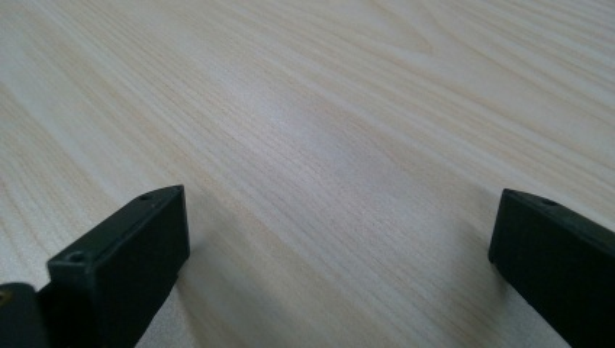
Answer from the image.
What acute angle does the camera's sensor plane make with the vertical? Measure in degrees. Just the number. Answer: 64
